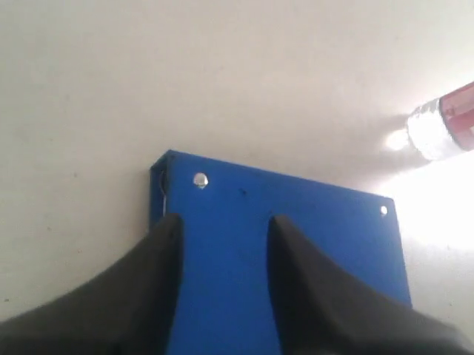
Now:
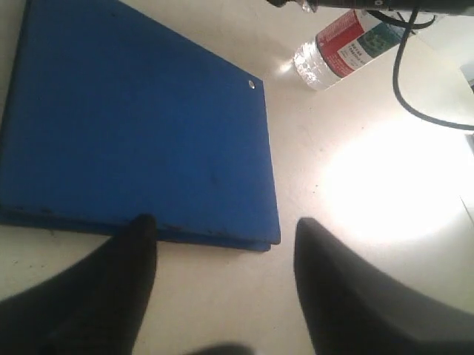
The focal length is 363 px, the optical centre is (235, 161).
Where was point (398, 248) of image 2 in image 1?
out of view
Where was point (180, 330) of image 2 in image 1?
out of view
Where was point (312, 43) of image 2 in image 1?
[434, 111]
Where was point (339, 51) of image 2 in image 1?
[472, 128]
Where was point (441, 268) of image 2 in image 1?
out of view
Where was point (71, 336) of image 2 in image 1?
on the gripper
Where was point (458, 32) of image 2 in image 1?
out of view
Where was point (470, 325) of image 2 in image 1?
on the gripper
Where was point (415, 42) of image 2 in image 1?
out of view
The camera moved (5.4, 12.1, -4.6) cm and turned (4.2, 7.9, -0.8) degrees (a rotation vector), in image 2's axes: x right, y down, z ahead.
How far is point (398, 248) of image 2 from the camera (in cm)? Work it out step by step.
Same point in image 1: out of view, so can't triangulate
Estimated depth ≈ 43.7 cm
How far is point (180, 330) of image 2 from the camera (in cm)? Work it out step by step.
Same point in image 1: out of view, so can't triangulate
Estimated depth ≈ 20.4 cm
